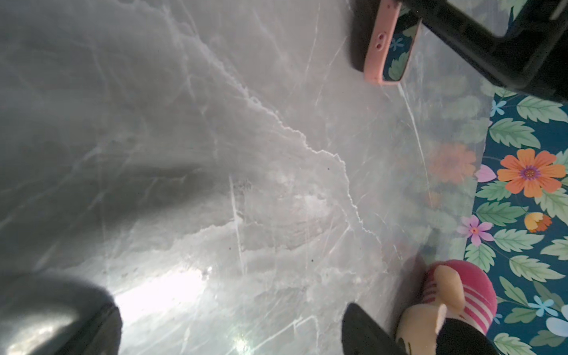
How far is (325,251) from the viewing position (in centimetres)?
20.1

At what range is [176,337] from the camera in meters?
0.11

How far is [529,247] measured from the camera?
0.64m

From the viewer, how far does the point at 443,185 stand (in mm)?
422

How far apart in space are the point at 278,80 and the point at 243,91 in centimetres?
2.3

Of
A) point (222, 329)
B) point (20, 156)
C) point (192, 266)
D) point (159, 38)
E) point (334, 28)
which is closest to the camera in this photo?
point (20, 156)

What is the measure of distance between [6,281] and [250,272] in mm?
101

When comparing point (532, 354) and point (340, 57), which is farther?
point (532, 354)

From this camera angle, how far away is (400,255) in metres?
0.33

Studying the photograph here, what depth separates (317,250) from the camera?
0.630ft

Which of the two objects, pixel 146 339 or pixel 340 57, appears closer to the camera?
pixel 146 339

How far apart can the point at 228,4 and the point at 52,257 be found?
10.7cm

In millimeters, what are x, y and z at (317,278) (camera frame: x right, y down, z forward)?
(21, 66, 199)

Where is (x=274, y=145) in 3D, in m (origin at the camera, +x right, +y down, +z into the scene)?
(-0.006, -0.016, 0.141)

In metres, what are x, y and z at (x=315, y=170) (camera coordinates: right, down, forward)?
(0.018, -0.004, 0.173)

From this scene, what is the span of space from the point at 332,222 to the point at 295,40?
0.384 feet

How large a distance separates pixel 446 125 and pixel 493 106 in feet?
1.16

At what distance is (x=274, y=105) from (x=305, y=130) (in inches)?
1.19

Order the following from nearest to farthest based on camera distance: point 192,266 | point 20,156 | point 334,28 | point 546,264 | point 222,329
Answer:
1. point 20,156
2. point 192,266
3. point 222,329
4. point 334,28
5. point 546,264

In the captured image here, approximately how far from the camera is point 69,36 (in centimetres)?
6.6

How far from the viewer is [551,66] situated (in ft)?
0.42

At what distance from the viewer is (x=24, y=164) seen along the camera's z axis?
63 millimetres

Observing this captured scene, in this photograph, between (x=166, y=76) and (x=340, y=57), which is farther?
(x=340, y=57)
